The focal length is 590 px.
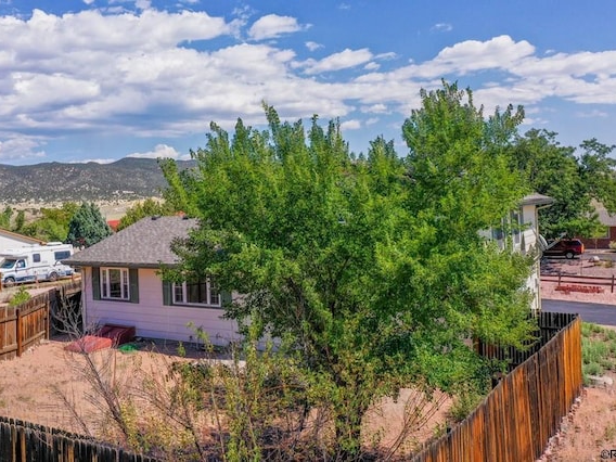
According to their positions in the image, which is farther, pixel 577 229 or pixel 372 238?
pixel 577 229

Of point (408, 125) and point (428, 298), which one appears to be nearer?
point (428, 298)

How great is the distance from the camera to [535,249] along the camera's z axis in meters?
11.3

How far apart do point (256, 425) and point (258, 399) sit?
0.33 meters

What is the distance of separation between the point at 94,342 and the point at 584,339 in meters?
16.5

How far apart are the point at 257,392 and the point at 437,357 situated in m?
3.47

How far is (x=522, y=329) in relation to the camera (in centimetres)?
1049

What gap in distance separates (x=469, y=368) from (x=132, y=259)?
1471cm

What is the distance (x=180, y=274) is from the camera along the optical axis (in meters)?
11.7

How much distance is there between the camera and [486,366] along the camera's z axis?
37.1 feet

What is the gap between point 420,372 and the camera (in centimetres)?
934

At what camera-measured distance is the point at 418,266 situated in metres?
8.92

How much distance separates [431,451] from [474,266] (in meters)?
3.57

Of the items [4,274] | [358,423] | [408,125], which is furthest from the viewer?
[4,274]

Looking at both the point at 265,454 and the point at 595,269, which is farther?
the point at 595,269

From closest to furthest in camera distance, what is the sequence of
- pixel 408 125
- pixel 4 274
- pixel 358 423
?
pixel 358 423 < pixel 408 125 < pixel 4 274

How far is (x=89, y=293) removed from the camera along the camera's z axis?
23.1 metres

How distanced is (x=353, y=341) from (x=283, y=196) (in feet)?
9.07

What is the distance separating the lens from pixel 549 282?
37099 mm

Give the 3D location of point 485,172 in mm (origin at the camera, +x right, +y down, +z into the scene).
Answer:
(2988, -978, 10037)

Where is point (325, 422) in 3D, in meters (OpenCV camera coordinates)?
(0.24, 2.61, 8.09)

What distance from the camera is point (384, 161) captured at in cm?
1040

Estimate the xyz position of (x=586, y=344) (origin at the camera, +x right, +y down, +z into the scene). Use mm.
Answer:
(8885, 3620, 19070)
